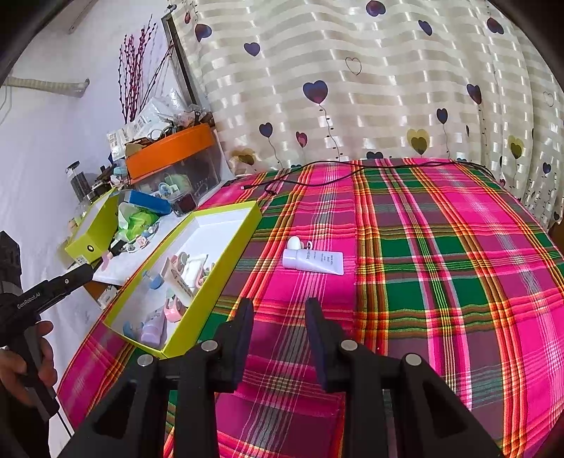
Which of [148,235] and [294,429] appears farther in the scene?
[148,235]

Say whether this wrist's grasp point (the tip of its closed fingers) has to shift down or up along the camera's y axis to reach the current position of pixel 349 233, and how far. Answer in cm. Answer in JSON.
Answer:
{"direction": "up", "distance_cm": 5.5}

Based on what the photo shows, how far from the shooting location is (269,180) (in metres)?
0.564

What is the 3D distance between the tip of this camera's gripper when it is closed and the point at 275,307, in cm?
9.2

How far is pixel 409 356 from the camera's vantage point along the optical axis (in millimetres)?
64

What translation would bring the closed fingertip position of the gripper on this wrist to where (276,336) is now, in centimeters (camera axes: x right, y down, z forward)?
(-0.4, 4.6, 5.9)

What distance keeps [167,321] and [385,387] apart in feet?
0.816

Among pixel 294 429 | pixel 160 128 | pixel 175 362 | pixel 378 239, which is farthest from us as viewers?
pixel 160 128

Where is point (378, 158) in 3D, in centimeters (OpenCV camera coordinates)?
(26.8, -24.4, 51.0)

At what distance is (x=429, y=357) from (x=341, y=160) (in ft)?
1.790

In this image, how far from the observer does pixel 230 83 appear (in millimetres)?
449

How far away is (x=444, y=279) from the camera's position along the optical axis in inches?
6.91

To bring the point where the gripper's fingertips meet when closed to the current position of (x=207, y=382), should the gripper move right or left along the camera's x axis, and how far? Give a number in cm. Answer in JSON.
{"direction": "left", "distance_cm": 2.5}

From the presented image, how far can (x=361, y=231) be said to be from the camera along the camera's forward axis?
0.279m

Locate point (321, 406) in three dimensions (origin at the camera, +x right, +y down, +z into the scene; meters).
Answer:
(0.031, 0.117, 0.126)

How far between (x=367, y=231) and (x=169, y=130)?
1.802ft

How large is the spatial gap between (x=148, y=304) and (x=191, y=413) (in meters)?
0.283

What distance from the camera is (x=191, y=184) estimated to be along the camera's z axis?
1.909 ft

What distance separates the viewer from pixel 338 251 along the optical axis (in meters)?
0.262

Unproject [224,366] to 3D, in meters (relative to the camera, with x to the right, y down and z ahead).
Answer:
(-0.020, 0.044, 0.070)

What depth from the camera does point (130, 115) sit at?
0.547m

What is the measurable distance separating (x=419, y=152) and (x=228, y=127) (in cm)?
54.6

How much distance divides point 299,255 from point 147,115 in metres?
0.712

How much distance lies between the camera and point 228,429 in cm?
12.2

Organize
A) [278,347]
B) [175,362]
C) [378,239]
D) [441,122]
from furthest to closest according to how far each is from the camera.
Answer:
[441,122] → [378,239] → [278,347] → [175,362]

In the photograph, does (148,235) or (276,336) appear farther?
(148,235)

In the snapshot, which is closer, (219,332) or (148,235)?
(219,332)
